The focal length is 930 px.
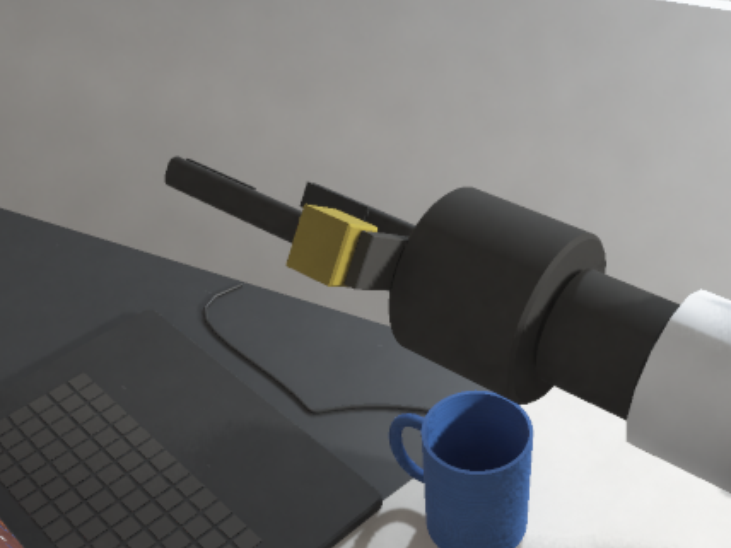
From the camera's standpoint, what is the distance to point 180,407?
811 mm

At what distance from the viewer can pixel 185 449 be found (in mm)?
772

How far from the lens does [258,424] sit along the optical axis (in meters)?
0.79

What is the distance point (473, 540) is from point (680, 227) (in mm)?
524

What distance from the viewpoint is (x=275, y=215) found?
1.201ft

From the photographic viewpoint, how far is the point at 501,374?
13.19 inches

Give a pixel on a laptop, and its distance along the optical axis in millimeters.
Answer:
(93, 485), 749 millimeters

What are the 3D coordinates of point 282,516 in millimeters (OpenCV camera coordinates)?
(-64, 187, 710)

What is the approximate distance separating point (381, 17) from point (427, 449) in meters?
0.60

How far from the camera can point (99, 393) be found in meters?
0.83

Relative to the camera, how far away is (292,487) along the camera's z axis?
0.73 meters

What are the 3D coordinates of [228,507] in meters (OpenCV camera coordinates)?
(-0.107, 0.183, 0.721)

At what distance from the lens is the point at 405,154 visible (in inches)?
45.96

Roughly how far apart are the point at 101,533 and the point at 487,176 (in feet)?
2.05
